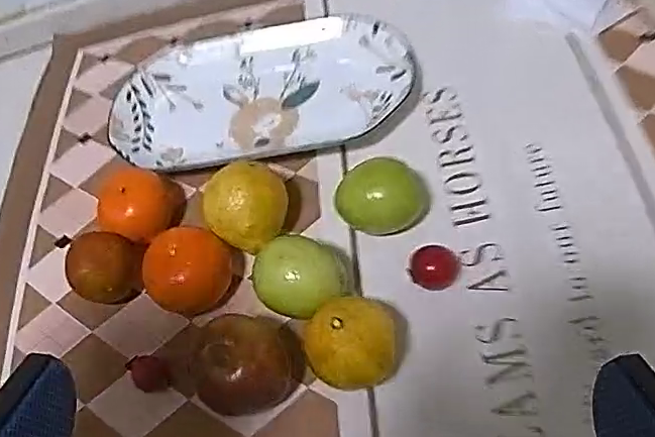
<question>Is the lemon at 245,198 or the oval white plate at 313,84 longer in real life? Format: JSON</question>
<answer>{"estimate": "oval white plate"}</answer>
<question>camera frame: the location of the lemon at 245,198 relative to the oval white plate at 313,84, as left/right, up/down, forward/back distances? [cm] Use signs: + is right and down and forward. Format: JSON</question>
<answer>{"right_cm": -4.3, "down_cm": 9.7, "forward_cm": -12.0}</answer>
